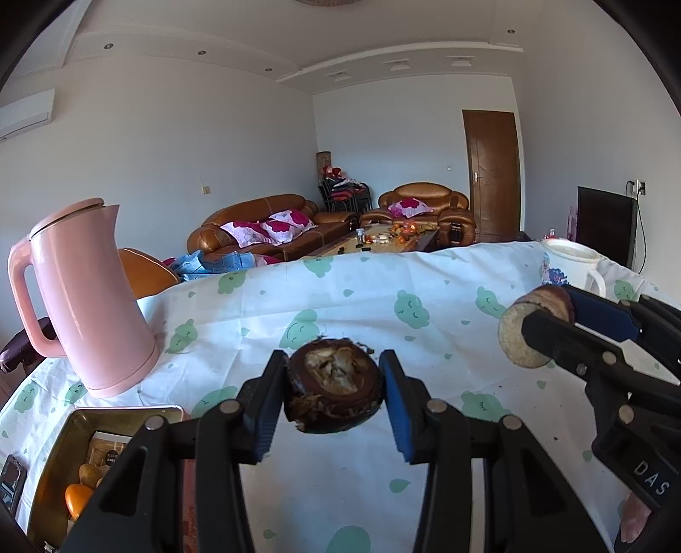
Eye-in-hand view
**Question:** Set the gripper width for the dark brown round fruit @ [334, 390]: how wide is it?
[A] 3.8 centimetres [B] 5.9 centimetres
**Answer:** [A] 3.8 centimetres

